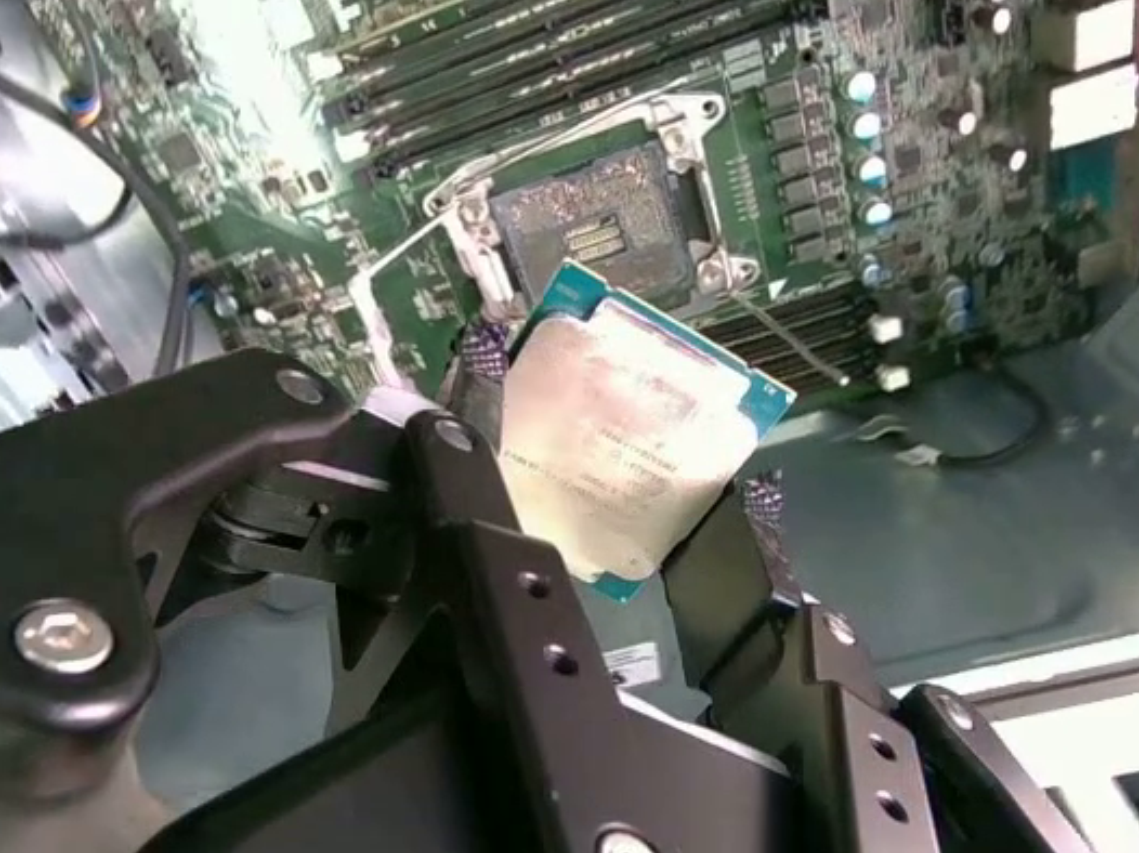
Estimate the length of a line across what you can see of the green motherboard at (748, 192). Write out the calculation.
Physical size ≈ 30.8 cm
Endpoints: (167, 192), (1103, 192)
Size in the image = 1103 - 167 = 936 px
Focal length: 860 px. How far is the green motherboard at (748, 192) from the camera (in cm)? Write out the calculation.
Distance = focal length * physical size / size in the image = 860 * 30.8 / 936 = 28.3 cm
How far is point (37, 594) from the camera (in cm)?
6.3
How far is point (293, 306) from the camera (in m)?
0.312
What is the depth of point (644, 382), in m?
0.136
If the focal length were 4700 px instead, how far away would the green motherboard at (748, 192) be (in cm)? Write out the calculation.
Distance = focal length * physical size / size in the image = 4700 * 30.8 / 936 = 154.7 cm
